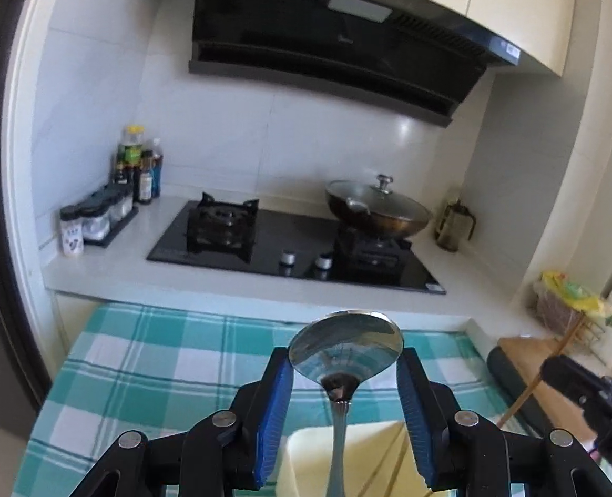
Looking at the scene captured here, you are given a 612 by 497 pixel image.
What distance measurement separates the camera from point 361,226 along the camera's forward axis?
823 millimetres

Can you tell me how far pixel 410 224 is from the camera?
80.4 centimetres

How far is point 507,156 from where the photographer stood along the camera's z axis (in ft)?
3.03

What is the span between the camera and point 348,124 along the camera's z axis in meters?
1.06

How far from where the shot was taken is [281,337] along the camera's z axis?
0.62 metres

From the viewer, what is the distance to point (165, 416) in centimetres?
40.4

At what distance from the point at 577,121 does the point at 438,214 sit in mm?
687

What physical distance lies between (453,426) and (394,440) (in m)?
0.32

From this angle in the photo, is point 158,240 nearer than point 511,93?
Yes

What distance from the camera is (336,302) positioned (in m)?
0.67

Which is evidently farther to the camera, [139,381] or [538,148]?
[538,148]

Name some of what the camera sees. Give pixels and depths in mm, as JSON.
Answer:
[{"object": "steel spoon", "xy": [343, 363], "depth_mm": 107}, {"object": "teal checked tablecloth", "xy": [135, 378], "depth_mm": 450}]

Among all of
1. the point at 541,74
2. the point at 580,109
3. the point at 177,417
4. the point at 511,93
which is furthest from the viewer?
the point at 511,93

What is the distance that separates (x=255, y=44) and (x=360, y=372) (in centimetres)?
95.6

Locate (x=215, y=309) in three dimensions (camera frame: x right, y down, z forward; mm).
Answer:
(-183, 120, 630)

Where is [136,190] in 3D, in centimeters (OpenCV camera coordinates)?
(-55.0, -19.5, 93.9)

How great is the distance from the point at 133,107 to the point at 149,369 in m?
0.86

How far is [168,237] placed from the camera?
0.78 meters
